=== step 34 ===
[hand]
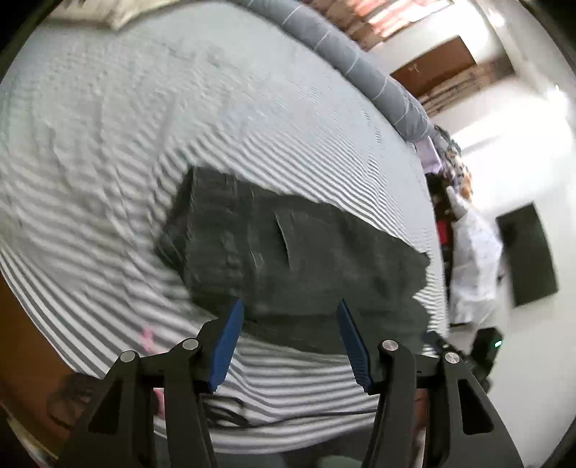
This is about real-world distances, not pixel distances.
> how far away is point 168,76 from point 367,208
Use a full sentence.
The Euclidean distance from point 367,208 to point 168,76 measures 20.2 inches.
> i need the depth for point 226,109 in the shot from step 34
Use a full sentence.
In camera coordinates, point 226,109 in the shot from step 34 has a depth of 12.7 inches.
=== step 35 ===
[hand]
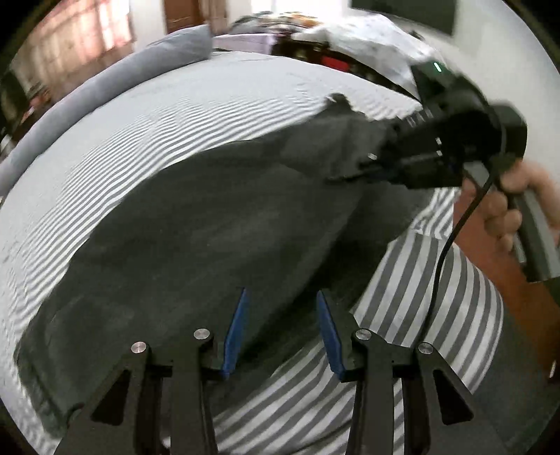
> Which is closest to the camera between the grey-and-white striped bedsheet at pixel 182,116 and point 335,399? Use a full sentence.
Depth-wise, of the grey-and-white striped bedsheet at pixel 182,116 and point 335,399, the nearer is point 335,399.
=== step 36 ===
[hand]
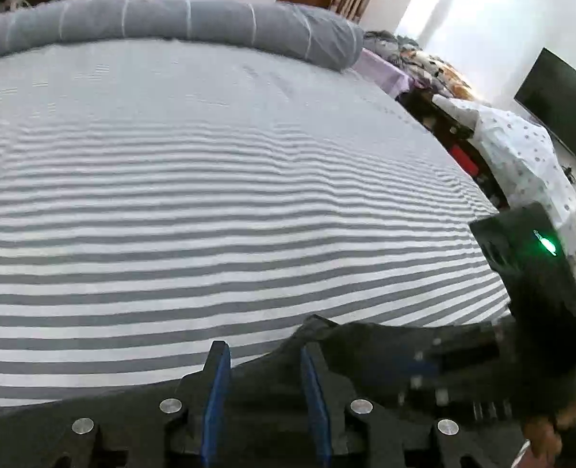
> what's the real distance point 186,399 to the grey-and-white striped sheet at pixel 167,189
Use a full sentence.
distance from point 186,399 to the grey-and-white striped sheet at pixel 167,189 is roughly 9.2 inches
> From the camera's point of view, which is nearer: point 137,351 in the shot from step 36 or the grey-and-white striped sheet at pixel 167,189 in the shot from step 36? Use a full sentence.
The nearer to the camera, of point 137,351 in the shot from step 36 and the grey-and-white striped sheet at pixel 167,189 in the shot from step 36, is point 137,351 in the shot from step 36.
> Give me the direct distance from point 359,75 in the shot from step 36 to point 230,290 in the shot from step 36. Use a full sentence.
The direct distance between point 359,75 in the shot from step 36 and point 230,290 in the shot from step 36 works out to 48.6 inches.
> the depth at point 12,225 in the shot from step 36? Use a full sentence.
The camera is separated from point 12,225 in the shot from step 36 by 6.9 inches.
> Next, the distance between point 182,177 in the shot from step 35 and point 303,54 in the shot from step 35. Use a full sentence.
Taking depth into account, point 182,177 in the shot from step 35 and point 303,54 in the shot from step 35 are 77.0 inches apart.
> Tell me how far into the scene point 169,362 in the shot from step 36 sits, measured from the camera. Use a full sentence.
Point 169,362 in the shot from step 36 sits 6.5 inches from the camera.
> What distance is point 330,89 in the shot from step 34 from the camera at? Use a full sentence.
The estimated depth of point 330,89 in the shot from step 34 from the camera is 25.0 inches.
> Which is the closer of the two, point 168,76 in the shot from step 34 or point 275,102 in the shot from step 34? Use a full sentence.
Of point 168,76 in the shot from step 34 and point 275,102 in the shot from step 34, the shallower in depth is point 168,76 in the shot from step 34.
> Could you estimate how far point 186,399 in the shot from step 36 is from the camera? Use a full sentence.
From the lens, point 186,399 in the shot from step 36 is about 2.9 inches away.
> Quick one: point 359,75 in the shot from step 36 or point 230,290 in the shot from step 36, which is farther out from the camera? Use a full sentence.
Of point 230,290 in the shot from step 36 and point 359,75 in the shot from step 36, the camera is farther from point 359,75 in the shot from step 36.
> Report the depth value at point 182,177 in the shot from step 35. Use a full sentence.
The depth of point 182,177 in the shot from step 35 is 9.1 inches.
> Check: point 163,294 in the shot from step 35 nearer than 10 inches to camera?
yes
